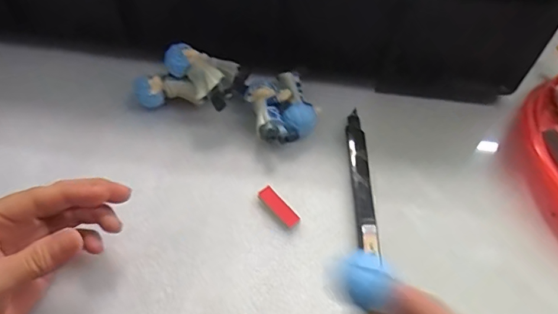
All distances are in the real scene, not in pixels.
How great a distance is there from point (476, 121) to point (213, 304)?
0.897ft

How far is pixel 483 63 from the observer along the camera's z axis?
0.383 meters

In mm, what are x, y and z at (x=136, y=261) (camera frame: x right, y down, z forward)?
(-99, 73, 317)

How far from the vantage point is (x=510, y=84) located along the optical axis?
0.403 m

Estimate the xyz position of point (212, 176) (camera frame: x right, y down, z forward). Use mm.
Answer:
(-52, 16, 359)

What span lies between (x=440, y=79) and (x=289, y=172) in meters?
0.162

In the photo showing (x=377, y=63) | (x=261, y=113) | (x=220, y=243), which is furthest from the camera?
(x=377, y=63)

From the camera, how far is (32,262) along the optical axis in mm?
243

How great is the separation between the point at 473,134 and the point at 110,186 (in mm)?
298

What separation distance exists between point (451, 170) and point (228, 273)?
0.659ft

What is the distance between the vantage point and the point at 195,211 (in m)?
0.341

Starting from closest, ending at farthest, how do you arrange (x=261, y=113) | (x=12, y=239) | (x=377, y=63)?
(x=12, y=239) → (x=261, y=113) → (x=377, y=63)

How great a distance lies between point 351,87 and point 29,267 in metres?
0.290

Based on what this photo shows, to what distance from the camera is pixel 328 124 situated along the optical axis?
387mm

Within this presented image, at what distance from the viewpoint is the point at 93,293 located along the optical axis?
0.303 m

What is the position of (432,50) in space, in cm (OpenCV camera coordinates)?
(12.9, -9.0, 38.2)

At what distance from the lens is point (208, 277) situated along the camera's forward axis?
31.3 centimetres

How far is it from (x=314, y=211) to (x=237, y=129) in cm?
9.9

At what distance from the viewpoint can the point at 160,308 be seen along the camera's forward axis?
0.299 m

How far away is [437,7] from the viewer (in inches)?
13.83

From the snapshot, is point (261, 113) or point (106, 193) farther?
point (261, 113)

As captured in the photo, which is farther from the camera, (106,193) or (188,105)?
(188,105)
